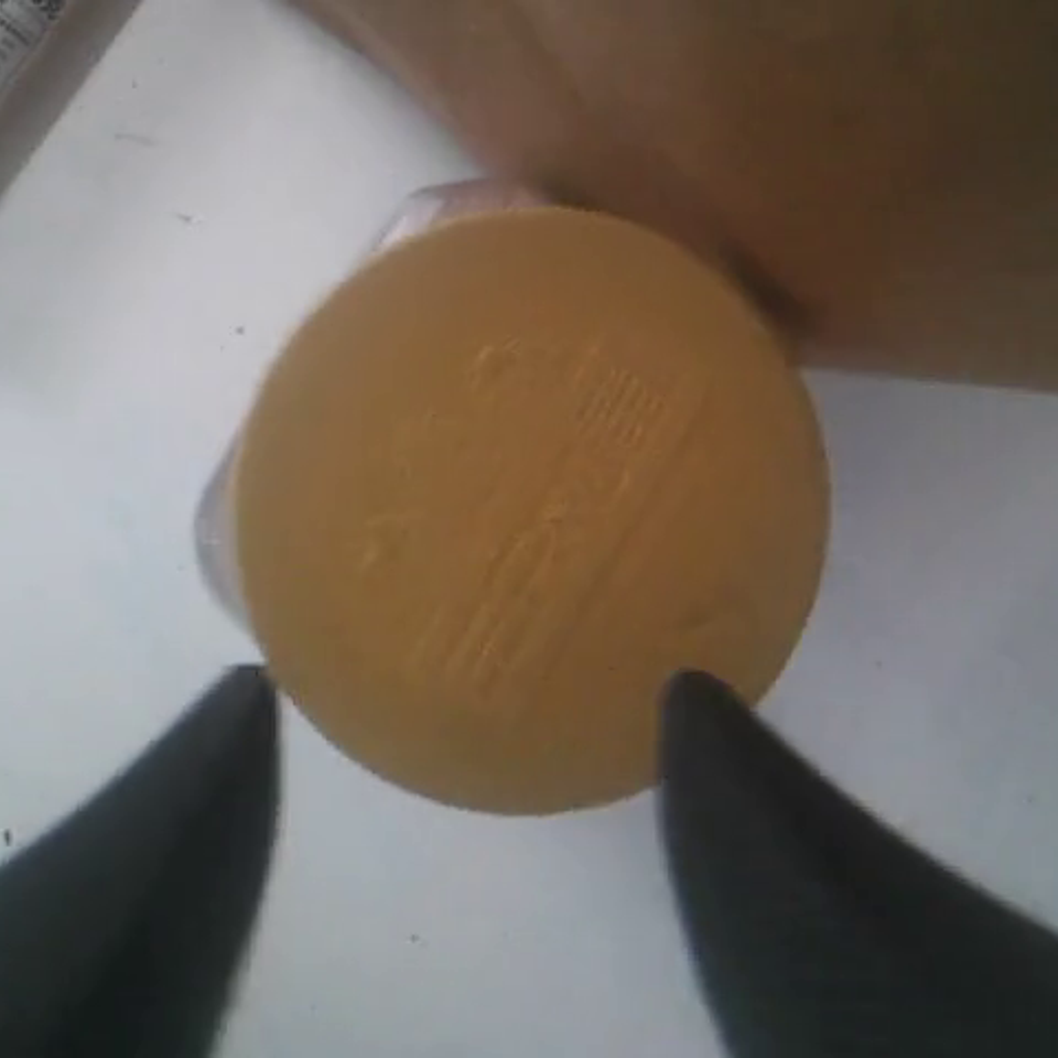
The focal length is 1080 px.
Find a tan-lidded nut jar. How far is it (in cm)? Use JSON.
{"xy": [536, 497], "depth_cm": 15.0}
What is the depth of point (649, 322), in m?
0.151
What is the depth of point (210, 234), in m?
0.309
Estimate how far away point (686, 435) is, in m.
0.152
